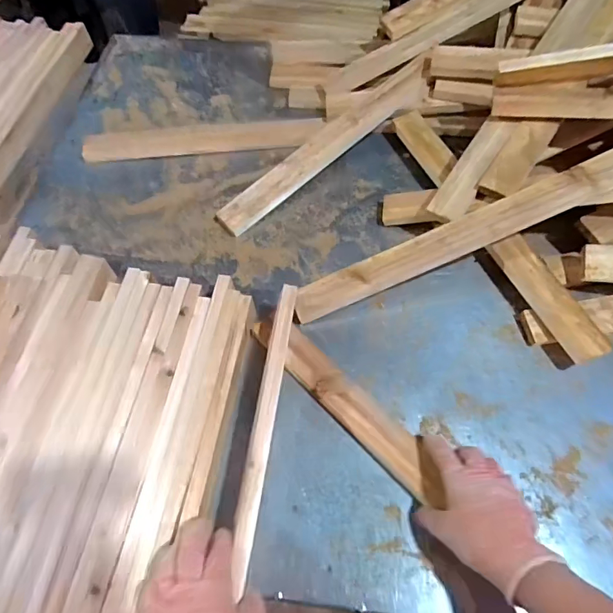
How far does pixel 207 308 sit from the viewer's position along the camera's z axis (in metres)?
0.64

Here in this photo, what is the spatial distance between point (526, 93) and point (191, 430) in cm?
69.6

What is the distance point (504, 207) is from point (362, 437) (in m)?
0.38

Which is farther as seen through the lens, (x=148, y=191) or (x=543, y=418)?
(x=148, y=191)

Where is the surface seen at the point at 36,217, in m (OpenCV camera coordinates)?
(-0.456, -0.151, 0.777)

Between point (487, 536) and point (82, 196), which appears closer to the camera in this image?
point (487, 536)

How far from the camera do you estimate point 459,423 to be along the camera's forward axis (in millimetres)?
609

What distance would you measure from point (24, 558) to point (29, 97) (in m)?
0.83

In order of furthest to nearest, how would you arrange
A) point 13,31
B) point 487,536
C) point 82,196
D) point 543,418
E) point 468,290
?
point 13,31 > point 82,196 > point 468,290 > point 543,418 > point 487,536

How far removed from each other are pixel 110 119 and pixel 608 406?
0.97 meters

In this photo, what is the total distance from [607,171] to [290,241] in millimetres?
459

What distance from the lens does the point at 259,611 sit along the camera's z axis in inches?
17.29

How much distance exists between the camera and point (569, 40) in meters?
0.76

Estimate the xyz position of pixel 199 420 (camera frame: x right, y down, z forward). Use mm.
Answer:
(-132, 141, 569)

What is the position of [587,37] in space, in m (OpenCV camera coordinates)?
(0.459, -0.440, 0.751)

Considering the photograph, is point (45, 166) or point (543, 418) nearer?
point (543, 418)

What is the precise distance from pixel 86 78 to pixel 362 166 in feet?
2.03

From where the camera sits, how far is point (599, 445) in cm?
60.8

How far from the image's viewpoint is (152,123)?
0.89 m

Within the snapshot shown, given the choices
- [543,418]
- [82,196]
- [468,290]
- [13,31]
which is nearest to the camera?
[543,418]

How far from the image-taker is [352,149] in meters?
0.84

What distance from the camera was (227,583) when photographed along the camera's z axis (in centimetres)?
43.2

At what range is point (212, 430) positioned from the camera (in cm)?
56.4
